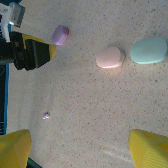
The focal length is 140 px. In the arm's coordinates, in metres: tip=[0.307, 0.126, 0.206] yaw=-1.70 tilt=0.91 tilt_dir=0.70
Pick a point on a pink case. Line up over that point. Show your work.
Pink case: pixel (110, 57)
Where the gripper would land: (157, 113)
Gap right in the picture ≈ -0.074 m
Gap up in the picture ≈ 0.110 m
Picture right, in the arm's axes = (cos(yaw), sin(yaw)) = (cos(-1.70), sin(-1.70)) = (-0.129, -0.992)
Picture up, in the arm's axes = (-sin(yaw), cos(yaw)) = (0.992, -0.129)
Move = gap right · picture right + gap up · picture up = -0.074 · (-0.129, -0.992) + 0.110 · (0.992, -0.129) = (0.119, 0.059) m
New position = tip + move = (0.307, 0.126) + (0.119, 0.059) = (0.426, 0.185) m
Length of the move = √(0.119² + 0.059²) = 0.133 m
Already lined up (within 0.02 m)? 0.133 ≥ 0.02, so no
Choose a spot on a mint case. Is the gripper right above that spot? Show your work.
Mint case: pixel (149, 50)
Where the gripper would land: (157, 113)
Gap right in the picture ≈ 0.000 m
Gap up in the picture ≈ 0.105 m
Picture right, in the arm's axes = (cos(yaw), sin(yaw)) = (cos(-1.70), sin(-1.70)) = (-0.129, -0.992)
Picture up, in the arm's axes = (-sin(yaw), cos(yaw)) = (0.992, -0.129)
Move = gap right · picture right + gap up · picture up = 0.000 · (-0.129, -0.992) + 0.105 · (0.992, -0.129) = (0.104, -0.014) m
New position = tip + move = (0.307, 0.126) + (0.104, -0.014) = (0.411, 0.112) m
Length of the move = √(0.104² + (-0.014)²) = 0.105 m
Lined up (within 0.02 m)? 0.105 ≥ 0.02, so no
